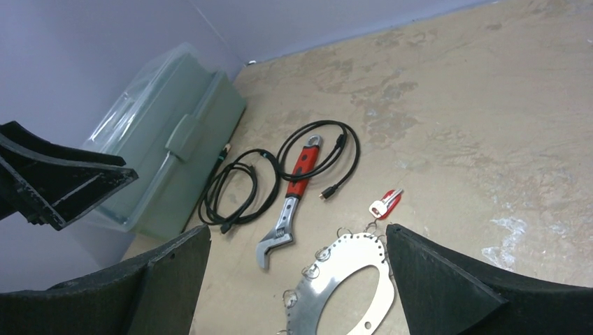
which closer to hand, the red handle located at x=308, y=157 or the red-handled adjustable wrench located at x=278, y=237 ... red-handled adjustable wrench
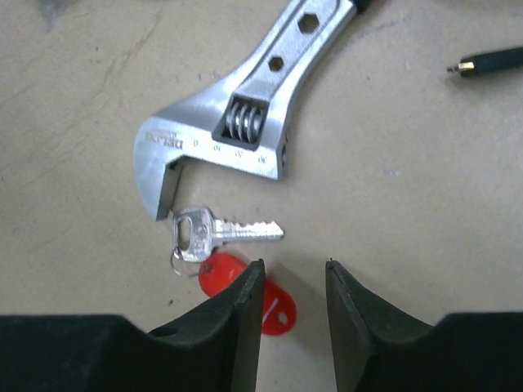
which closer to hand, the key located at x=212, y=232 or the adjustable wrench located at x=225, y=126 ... key
